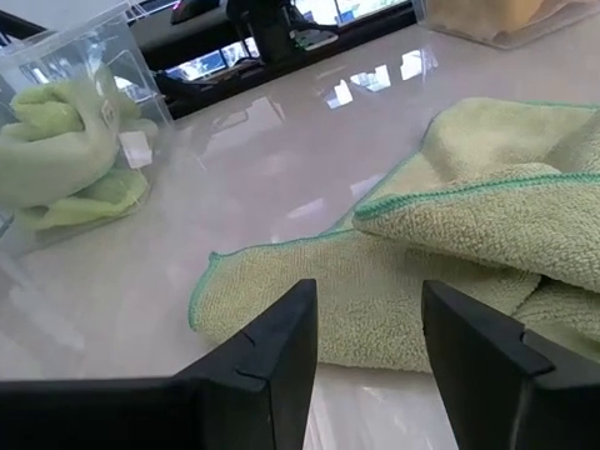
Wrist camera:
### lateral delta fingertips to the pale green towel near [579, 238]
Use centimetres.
Right 7 cm

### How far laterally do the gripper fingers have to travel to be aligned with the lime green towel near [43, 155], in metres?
Left 0.25 m

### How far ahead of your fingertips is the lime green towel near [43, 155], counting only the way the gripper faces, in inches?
About 9 in

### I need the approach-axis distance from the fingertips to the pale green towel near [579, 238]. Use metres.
About 0.04 m

